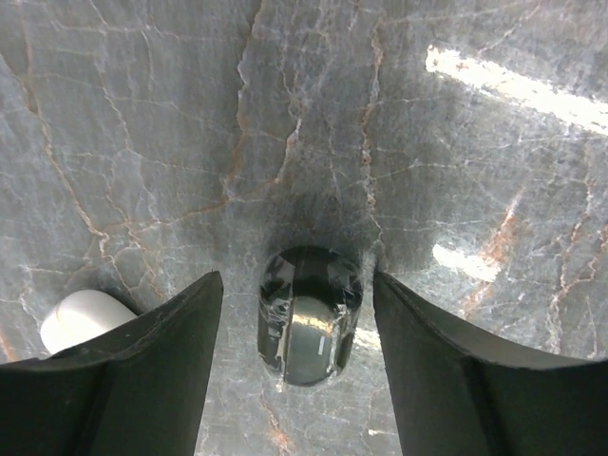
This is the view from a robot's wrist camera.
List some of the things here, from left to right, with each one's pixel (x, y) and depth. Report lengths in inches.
1. white computer mouse: [84, 315]; 6.4 in
2. shiny black object: [311, 297]; 5.1 in

